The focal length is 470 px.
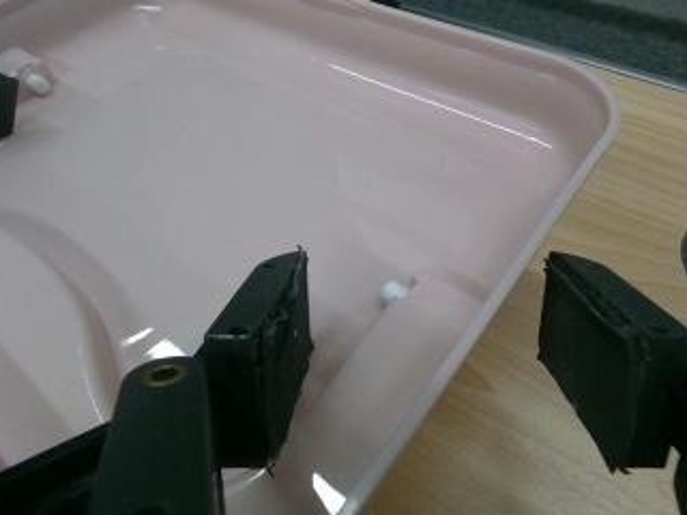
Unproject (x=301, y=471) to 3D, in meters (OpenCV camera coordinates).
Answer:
(-0.009, 0.047, 0.104)

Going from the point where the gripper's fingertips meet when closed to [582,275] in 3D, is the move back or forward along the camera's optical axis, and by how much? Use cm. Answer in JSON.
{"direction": "back", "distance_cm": 2.8}

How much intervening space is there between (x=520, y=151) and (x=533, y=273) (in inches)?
2.09

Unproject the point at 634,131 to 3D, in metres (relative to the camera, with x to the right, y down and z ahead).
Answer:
(0.144, -0.062, 0.217)

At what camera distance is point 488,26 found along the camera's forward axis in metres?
1.145

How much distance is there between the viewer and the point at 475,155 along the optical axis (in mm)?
183

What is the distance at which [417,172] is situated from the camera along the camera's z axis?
18.6 cm

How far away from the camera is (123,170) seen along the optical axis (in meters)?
0.212

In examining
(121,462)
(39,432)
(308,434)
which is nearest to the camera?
(121,462)

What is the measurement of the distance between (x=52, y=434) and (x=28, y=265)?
7.2 centimetres

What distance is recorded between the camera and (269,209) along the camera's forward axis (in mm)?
193

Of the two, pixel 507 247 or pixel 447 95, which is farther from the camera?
pixel 447 95

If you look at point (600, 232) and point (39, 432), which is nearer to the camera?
point (39, 432)

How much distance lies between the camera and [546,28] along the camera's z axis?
3.585 ft

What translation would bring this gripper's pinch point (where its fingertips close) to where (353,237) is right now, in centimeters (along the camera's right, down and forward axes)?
(-1.5, -1.4, 6.9)

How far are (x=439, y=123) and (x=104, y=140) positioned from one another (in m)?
0.150

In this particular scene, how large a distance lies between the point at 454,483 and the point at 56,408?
5.41 inches

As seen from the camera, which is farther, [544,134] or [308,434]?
[544,134]

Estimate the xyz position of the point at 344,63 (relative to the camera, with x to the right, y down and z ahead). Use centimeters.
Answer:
(0.1, -8.8, 21.1)

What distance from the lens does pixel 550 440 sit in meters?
0.163

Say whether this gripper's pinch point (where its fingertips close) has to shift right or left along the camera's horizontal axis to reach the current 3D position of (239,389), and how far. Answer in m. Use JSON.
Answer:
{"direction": "left", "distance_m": 0.035}

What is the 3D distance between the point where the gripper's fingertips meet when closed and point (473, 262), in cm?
6.0

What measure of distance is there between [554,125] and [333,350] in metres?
0.118

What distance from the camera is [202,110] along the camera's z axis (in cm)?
22.0

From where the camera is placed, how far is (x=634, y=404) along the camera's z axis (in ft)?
0.215

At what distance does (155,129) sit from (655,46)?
1.176 metres

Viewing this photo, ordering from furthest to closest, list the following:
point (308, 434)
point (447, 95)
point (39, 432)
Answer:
point (447, 95), point (39, 432), point (308, 434)
